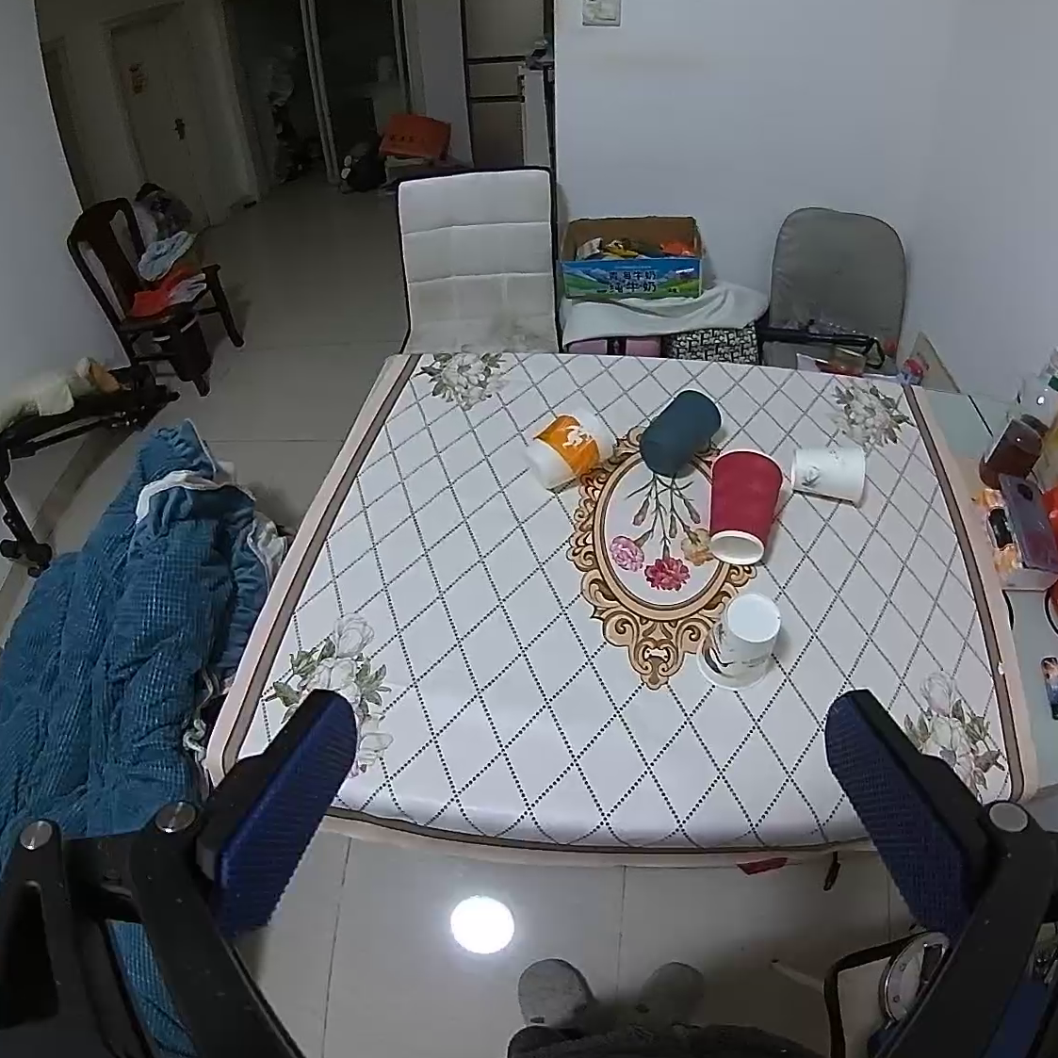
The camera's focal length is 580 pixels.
**Question:** Given the grey chair at pixel 838,271 and the dark teal cup at pixel 680,431, return the one farther from the camera. Format: JSON
**Answer:** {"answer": "grey chair"}

**Question:** What is the distance between the camera and the white chair at pixel 480,262, in cm? Format: JSON
**Answer:** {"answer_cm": 140.1}

**Question:** Looking at the orange cup at pixel 567,447, how wide is it, in cm? Format: JSON
**Answer:** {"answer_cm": 10.5}

**Question:** Width of the red cup at pixel 741,507 please. [cm] Format: JSON
**Answer:** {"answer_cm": 8.0}

**Question:** dist the dark teal cup at pixel 680,431 to the table at pixel 490,714, in cm? Format: JSON
**Answer:** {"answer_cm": 40.8}

**Question:** Which of these two is further from the camera: the white cup at pixel 741,641, the red cup at pixel 741,507? Format: JSON
**Answer:** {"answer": "red cup"}

